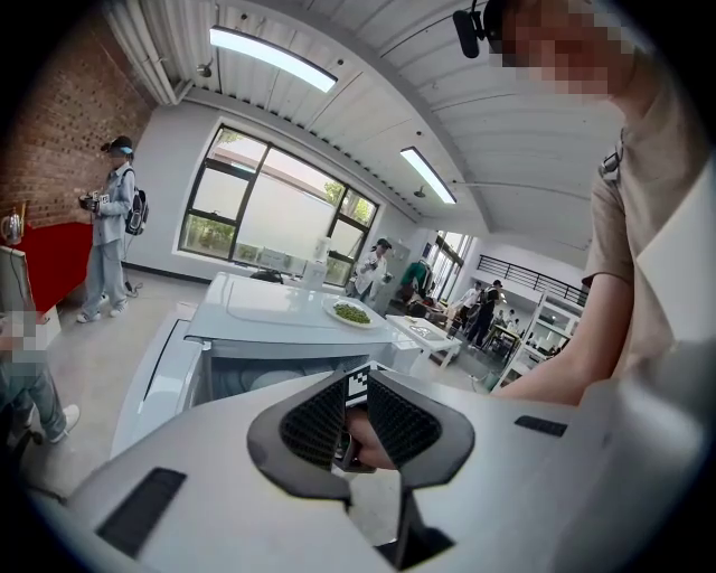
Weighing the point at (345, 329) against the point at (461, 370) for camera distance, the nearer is the point at (345, 329).
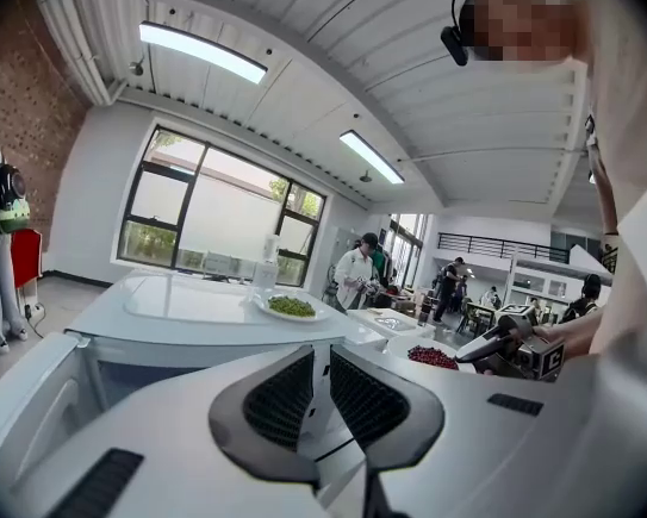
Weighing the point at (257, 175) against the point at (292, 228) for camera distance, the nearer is the point at (257, 175).
